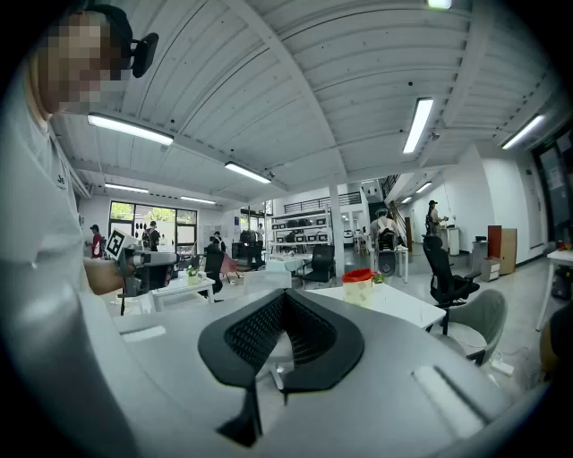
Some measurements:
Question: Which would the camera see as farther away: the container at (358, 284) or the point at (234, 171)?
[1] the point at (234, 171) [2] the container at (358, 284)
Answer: [1]

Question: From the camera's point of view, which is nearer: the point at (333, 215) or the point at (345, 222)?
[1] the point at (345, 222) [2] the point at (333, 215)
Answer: [2]

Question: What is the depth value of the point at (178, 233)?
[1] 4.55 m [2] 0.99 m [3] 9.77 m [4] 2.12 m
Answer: [1]

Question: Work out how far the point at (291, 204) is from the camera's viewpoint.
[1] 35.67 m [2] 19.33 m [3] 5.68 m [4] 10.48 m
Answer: [3]

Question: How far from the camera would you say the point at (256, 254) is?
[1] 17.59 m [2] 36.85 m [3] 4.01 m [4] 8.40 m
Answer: [3]

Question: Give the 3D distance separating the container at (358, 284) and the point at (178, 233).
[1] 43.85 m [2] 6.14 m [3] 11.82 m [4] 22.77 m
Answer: [2]

